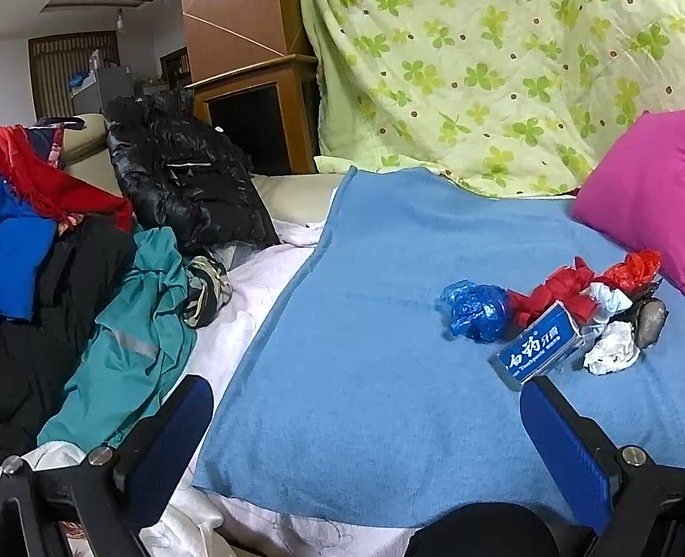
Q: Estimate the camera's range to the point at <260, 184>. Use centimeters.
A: 101.3 cm.
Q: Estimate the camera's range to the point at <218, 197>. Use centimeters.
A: 73.1 cm.
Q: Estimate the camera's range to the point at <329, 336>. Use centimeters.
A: 48.6 cm.
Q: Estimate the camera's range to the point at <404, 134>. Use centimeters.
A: 104.5 cm.
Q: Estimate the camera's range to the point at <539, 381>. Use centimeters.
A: 9.7 cm.
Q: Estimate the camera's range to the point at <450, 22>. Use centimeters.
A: 91.9 cm.
